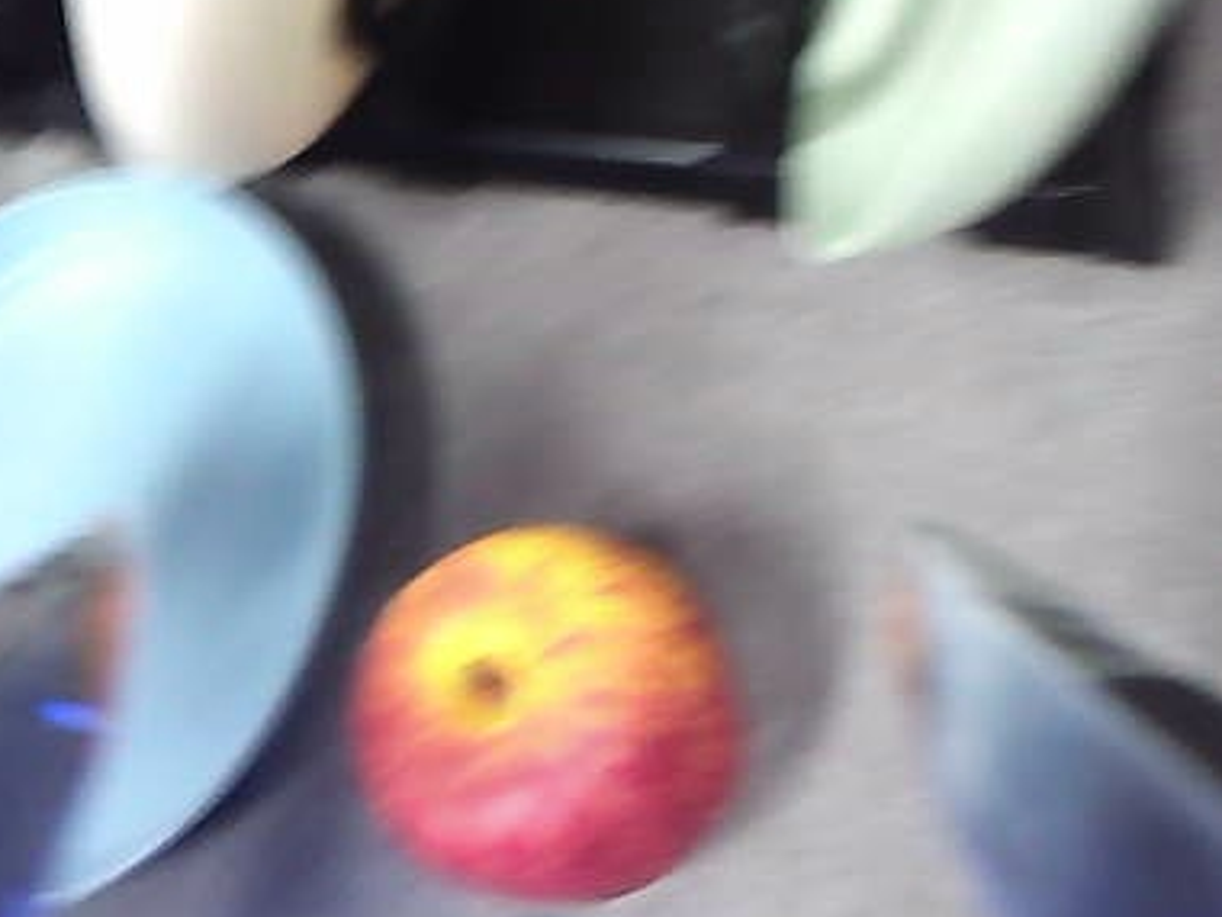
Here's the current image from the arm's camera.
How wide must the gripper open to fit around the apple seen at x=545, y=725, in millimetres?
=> Maybe 77 millimetres.
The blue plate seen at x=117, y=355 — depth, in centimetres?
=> Somewhere near 42.4 centimetres.
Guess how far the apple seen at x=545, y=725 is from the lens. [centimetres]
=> Estimated at 26.5 centimetres.
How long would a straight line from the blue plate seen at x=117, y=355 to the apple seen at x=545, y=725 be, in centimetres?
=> 20.9 centimetres or so.
